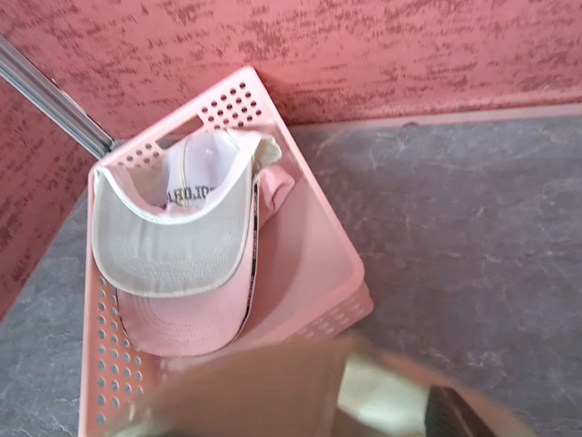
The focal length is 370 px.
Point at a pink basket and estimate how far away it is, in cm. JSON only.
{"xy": [116, 360], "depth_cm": 34.9}
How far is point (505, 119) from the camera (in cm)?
39.8
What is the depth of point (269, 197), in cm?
40.2
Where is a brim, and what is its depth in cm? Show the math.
Position in the image: (159, 260)
Edge pixels: (93, 238), (249, 231)
Apparent size = √((249 - 93)² + (238 - 231)²) = 156 px
True size ≈ 17.3 cm
Distance from the camera = focal length · true size / apparent size = 370 · 17.3 / 156 = 41.0 cm
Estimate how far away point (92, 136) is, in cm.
70.0
